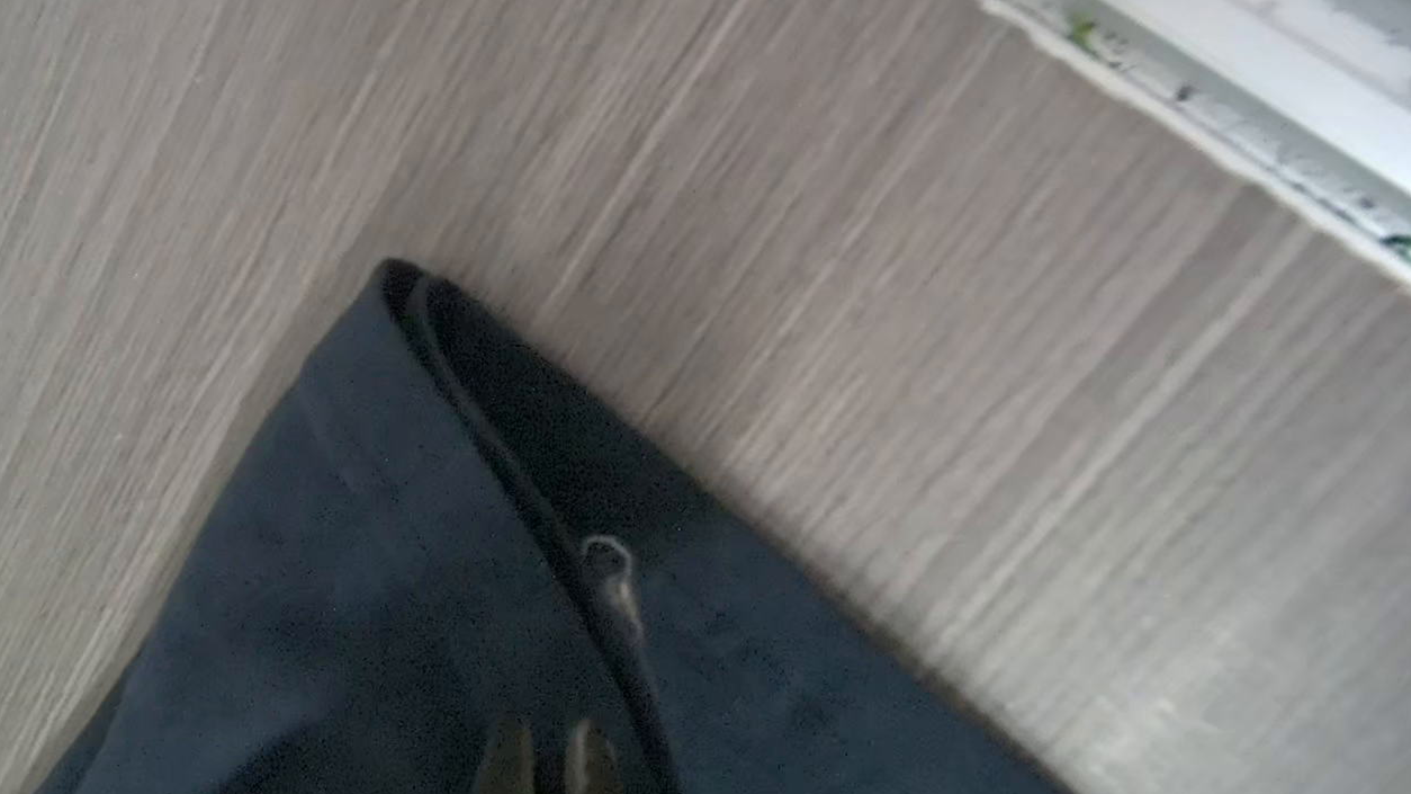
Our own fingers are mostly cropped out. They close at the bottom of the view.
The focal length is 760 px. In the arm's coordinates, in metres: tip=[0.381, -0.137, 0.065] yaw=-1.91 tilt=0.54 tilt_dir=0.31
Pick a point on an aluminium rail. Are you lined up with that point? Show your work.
Aluminium rail: at (1299, 34)
Where the gripper would land: (693, 604)
Error right in the image ≈ 0.090 m
Error up in the image ≈ 0.092 m
Image right, in the arm's axes = (cos(yaw), sin(yaw)) = (cos(-1.91), sin(-1.91)) = (-0.333, -0.943)
Image up, in the arm's axes = (-sin(yaw), cos(yaw)) = (0.943, -0.333)
Move = error right × image right + error up × image up = 0.090 × (-0.333, -0.943) + 0.092 × (0.943, -0.333) = (0.057, -0.116) m
Goal = tip + move = (0.381, -0.137) + (0.057, -0.116) = (0.438, -0.253) m
Length of the move = √(0.057² + (-0.116)²) = 0.129 m
Lined up (within 0.02 m)? 0.129 ≥ 0.02, so no
